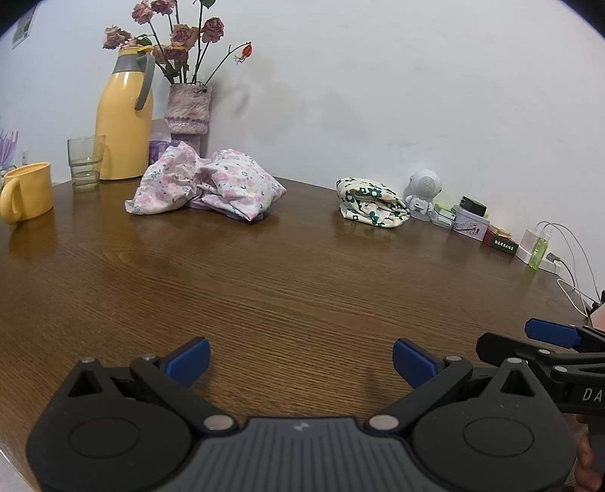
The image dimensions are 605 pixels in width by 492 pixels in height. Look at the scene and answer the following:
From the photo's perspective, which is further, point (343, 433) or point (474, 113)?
point (474, 113)

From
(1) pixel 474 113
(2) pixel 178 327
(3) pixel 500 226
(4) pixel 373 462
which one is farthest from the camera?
(3) pixel 500 226

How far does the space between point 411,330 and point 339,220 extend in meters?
0.291

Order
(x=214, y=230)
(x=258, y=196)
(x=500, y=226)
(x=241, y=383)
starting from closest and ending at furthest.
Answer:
(x=241, y=383) → (x=214, y=230) → (x=258, y=196) → (x=500, y=226)

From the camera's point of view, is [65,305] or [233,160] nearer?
[65,305]

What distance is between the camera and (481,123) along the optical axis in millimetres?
584

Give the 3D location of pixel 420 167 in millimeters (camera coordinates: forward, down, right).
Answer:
(687, -294, 322)

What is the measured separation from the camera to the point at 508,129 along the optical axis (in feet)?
1.856

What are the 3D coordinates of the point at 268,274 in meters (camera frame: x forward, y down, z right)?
(0.284, 0.000, -0.035)

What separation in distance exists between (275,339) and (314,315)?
48mm

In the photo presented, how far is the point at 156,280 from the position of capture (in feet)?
0.763

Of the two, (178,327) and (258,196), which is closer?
(178,327)

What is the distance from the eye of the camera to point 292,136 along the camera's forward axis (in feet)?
2.341

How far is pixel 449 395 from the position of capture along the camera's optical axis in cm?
7.2

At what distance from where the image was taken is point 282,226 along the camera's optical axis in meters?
0.414

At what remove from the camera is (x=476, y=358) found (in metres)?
0.220

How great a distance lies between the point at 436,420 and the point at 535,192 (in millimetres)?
937

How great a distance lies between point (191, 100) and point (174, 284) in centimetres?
62.4

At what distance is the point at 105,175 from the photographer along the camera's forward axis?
18.55 inches

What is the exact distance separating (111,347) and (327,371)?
0.152 metres

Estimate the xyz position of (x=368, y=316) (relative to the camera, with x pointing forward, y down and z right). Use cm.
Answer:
(25.1, 3.9, 6.0)

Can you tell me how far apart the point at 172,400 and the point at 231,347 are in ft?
0.401

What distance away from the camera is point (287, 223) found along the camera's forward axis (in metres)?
0.423
